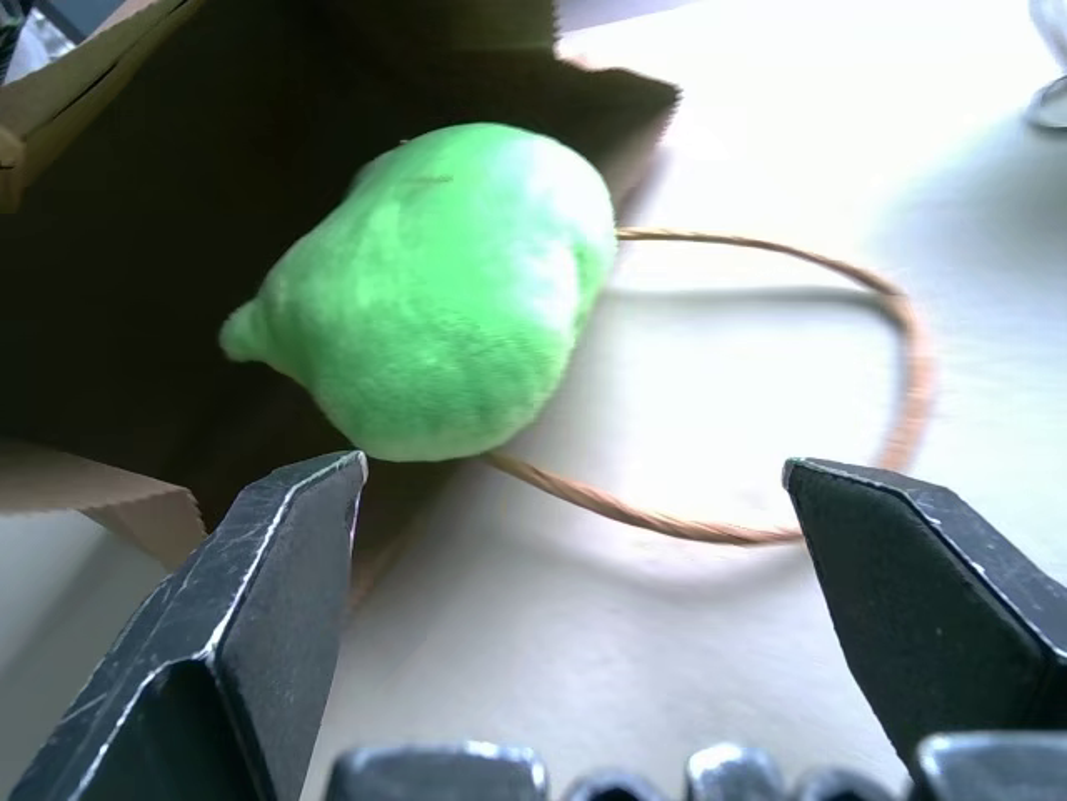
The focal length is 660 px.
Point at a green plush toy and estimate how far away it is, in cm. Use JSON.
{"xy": [427, 292], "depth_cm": 13.5}
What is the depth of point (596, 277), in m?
0.157
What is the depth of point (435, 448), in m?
0.141
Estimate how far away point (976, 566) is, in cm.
6.4
